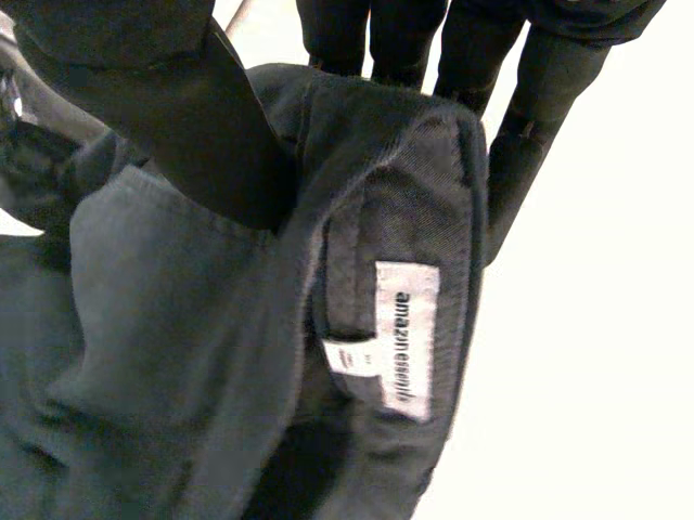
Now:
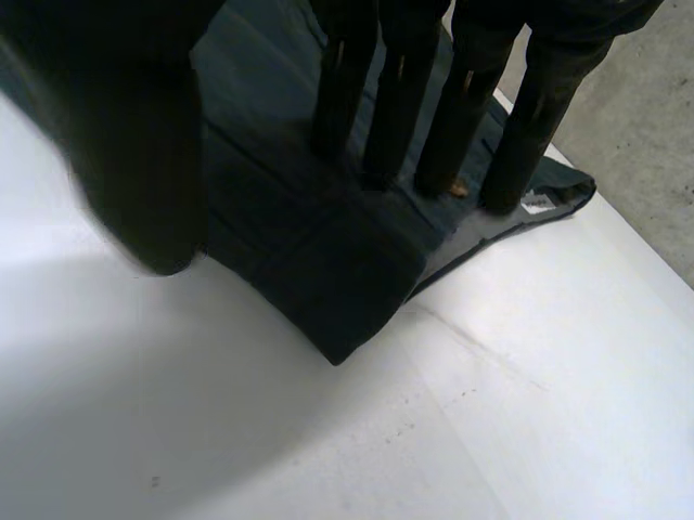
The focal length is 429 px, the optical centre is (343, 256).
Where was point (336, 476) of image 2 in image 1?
out of view
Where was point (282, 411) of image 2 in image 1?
out of view
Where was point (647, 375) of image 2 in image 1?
out of view
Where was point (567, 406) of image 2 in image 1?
out of view
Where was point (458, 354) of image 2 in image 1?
out of view
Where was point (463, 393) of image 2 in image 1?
out of view
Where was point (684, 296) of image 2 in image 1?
[453, 476]
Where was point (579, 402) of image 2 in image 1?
out of view
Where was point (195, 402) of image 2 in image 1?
out of view
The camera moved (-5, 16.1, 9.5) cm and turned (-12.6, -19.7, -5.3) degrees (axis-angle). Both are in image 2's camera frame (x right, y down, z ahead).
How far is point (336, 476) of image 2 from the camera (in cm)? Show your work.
In image 1: out of view, so can't triangulate
Estimated depth ≈ 12.5 cm
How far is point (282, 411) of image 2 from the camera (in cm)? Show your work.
In image 1: out of view, so can't triangulate
Estimated depth ≈ 13.0 cm
